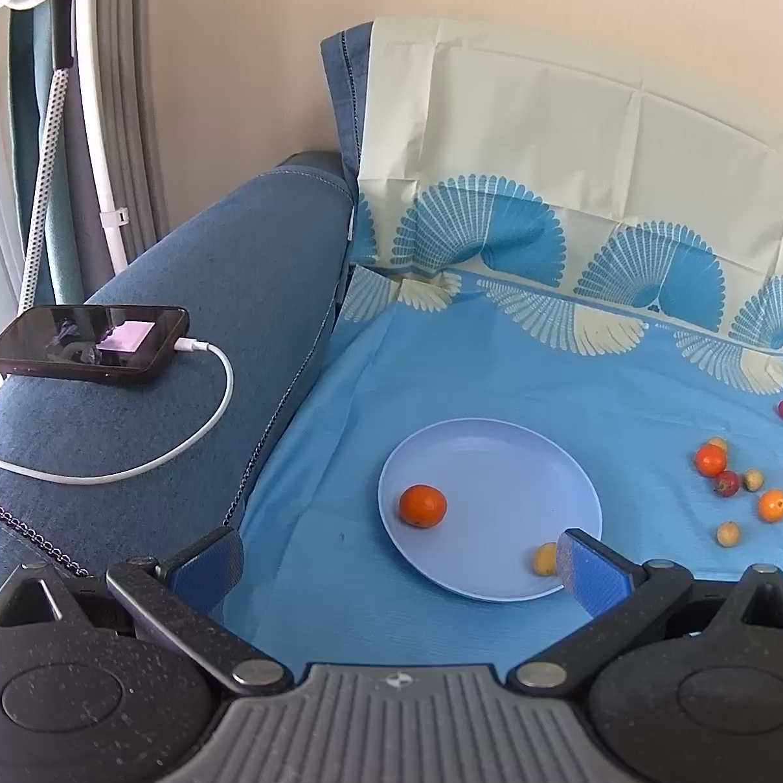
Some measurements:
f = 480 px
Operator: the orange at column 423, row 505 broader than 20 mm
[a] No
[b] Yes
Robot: b
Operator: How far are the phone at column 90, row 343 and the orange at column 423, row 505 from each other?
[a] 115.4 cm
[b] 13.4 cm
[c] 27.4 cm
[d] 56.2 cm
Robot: c
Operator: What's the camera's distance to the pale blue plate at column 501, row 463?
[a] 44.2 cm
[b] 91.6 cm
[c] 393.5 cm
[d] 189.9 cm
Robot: a
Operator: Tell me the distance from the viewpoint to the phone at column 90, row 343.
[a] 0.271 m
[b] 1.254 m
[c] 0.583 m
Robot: a
